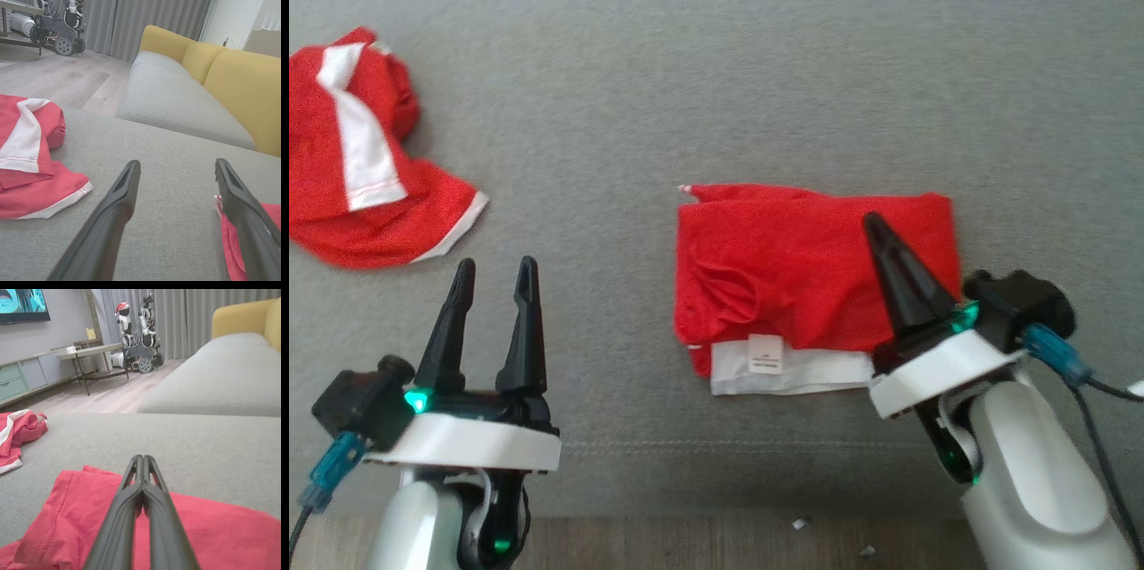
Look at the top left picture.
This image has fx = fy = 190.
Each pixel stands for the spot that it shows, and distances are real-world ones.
### How far would I have to move to get from the point at (159, 136) to the point at (49, 201) in a straight line? No need to be exact.
They're about 276 millimetres apart.

### How far off is the point at (159, 136) from whoever took this picture? No need to be exact.
It's 445 millimetres away.

### Tell me how far into the scene the point at (57, 30) sits, measured from the camera. No need to be exact.
Maybe 2636 millimetres.

### depth of the point at (49, 201)
No need to be exact.
Looks like 220 millimetres.

### How far do you reckon the point at (57, 30) is from the point at (26, 267)? No need to be exact.
approx 3023 millimetres

### I'd like to know the distance between the point at (141, 132) and the point at (32, 36). No need to be exact.
I'd say 2885 millimetres.

